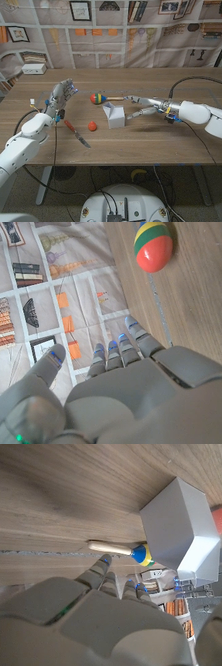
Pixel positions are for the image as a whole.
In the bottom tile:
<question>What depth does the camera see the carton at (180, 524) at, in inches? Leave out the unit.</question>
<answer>6.7</answer>
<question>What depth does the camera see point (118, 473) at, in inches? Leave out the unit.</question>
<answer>6.7</answer>
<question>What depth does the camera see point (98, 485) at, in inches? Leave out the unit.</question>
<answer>7.3</answer>
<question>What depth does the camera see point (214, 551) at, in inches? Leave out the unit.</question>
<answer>7.5</answer>
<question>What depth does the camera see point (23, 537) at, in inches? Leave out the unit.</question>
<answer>10.7</answer>
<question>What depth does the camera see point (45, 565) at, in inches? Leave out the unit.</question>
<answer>16.3</answer>
